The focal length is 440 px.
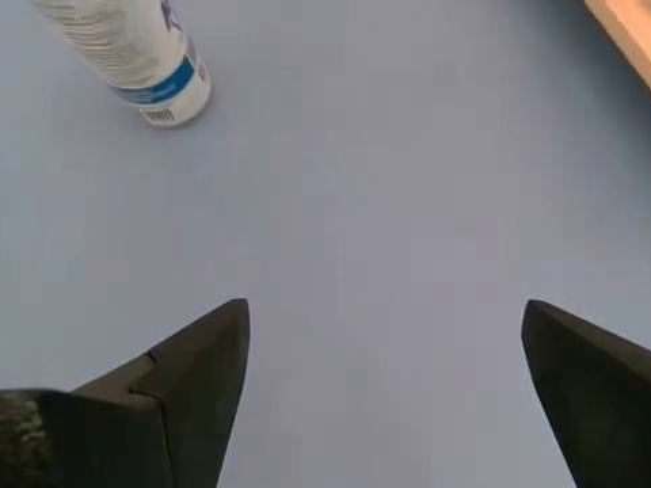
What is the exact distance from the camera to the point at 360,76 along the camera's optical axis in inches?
11.61

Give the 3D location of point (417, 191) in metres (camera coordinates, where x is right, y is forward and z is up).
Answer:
(0.058, 0.274, 0.033)

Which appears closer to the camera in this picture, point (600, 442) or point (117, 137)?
point (600, 442)

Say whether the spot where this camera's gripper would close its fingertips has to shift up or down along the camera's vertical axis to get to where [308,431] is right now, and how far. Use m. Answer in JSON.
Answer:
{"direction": "down", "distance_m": 0.086}

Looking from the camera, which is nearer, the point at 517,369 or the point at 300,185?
the point at 517,369

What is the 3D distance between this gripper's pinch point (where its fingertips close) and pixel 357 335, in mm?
152

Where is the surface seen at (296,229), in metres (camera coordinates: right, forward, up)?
(-0.017, 0.274, 0.009)

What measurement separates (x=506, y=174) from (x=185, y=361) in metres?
0.25

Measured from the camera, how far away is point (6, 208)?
292 millimetres

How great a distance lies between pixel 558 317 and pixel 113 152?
28.9cm

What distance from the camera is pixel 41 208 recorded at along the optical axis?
29.0 centimetres

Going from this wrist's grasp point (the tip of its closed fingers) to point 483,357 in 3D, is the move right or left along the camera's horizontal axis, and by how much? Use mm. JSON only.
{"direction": "right", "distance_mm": 73}

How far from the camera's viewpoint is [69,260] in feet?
0.92

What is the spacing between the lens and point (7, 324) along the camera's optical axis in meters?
0.27

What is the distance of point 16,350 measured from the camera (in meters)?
0.27

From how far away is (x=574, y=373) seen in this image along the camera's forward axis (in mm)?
81

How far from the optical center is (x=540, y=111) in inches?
10.98

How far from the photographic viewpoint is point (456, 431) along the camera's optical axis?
23.6 centimetres

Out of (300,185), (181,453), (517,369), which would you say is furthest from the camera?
(300,185)

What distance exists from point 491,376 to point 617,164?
0.516ft

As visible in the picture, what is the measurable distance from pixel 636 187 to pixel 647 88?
0.07m

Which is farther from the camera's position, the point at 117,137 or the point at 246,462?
the point at 117,137

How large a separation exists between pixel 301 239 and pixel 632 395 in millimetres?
217

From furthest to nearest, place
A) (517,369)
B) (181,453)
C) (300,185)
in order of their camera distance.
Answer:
(300,185) → (517,369) → (181,453)

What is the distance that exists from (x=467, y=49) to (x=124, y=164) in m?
0.24

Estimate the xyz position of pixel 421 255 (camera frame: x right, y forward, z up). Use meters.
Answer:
(0.058, 0.264, -0.007)

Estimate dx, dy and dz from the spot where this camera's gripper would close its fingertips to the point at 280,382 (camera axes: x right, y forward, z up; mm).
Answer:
(-43, 144, -60)
